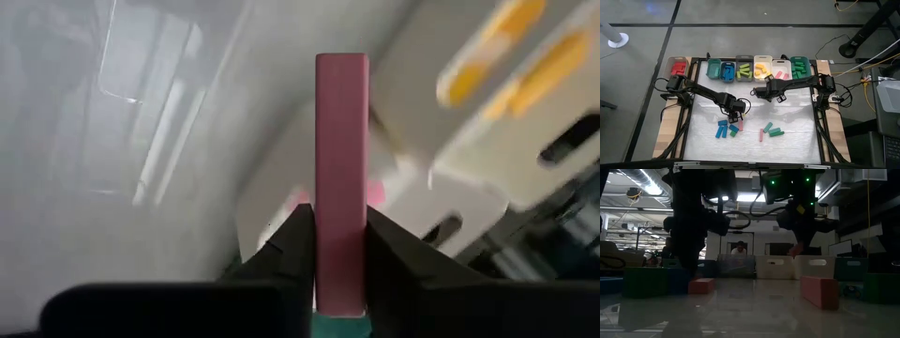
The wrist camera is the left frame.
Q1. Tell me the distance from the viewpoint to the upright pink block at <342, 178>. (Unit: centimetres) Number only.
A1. 8.3

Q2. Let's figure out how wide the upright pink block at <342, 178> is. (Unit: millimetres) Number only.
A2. 14

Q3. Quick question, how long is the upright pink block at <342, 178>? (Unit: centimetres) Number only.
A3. 7.2

